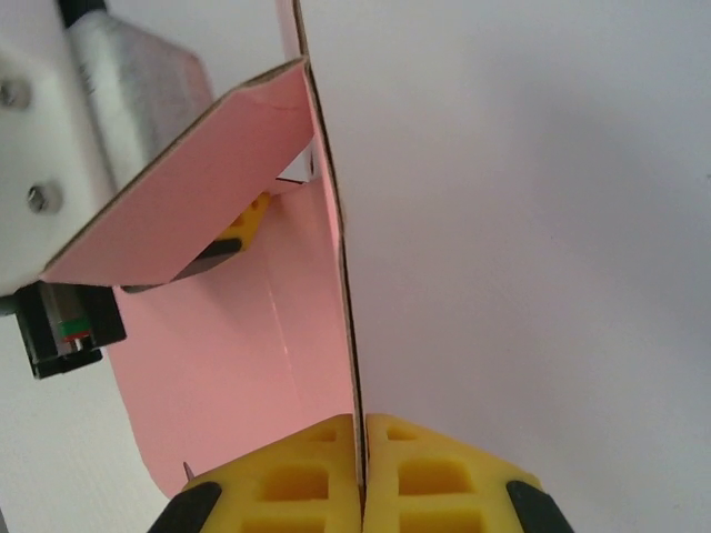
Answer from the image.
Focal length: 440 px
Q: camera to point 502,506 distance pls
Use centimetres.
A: Around 5.8 cm.
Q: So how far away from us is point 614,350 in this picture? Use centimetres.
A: About 25.9 cm from the camera.
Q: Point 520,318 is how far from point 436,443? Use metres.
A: Around 0.218 m, point to point.
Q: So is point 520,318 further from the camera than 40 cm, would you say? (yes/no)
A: No
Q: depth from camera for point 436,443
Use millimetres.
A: Maybe 76 mm.
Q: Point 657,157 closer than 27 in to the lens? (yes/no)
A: Yes
